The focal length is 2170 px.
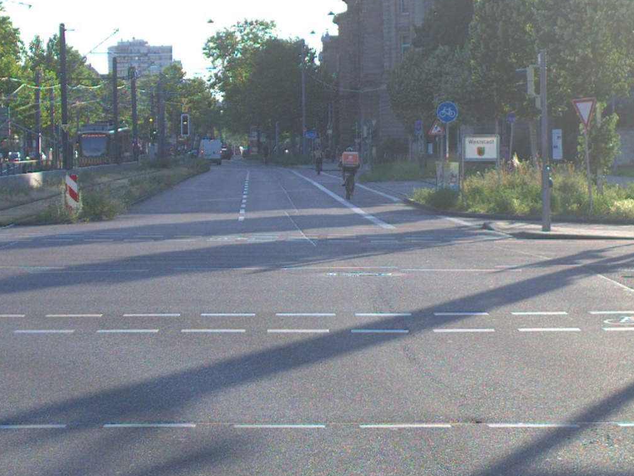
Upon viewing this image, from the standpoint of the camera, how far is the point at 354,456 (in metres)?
11.0

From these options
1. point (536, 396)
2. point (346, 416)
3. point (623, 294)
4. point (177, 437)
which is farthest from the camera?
point (623, 294)

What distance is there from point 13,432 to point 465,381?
369 centimetres

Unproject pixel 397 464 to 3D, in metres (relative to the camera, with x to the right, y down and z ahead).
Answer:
(0.39, 1.10, 10.71)

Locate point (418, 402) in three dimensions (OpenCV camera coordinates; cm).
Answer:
(61, 99, 1319)

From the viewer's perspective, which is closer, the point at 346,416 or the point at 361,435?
the point at 361,435

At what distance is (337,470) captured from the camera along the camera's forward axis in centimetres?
1050

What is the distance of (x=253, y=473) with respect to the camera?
1031 centimetres

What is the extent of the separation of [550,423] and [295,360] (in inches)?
150

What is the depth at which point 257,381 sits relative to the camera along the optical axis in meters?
14.4

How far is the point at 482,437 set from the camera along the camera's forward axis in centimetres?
1165

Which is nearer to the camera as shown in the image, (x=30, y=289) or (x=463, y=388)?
(x=463, y=388)

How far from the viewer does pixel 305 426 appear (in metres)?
12.1

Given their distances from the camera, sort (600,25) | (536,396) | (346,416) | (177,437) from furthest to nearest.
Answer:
(600,25), (536,396), (346,416), (177,437)

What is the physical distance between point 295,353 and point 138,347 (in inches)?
51.7

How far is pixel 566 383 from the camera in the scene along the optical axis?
1438cm

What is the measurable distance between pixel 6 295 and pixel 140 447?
1163 cm

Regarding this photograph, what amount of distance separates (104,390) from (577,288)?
1064 centimetres

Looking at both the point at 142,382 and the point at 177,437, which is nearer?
the point at 177,437

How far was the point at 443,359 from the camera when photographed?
15871 mm

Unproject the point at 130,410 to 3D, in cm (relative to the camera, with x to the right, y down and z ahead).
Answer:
(-110, 101, 1283)

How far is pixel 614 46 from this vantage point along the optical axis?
182 feet

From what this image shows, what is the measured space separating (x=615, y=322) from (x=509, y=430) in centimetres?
746
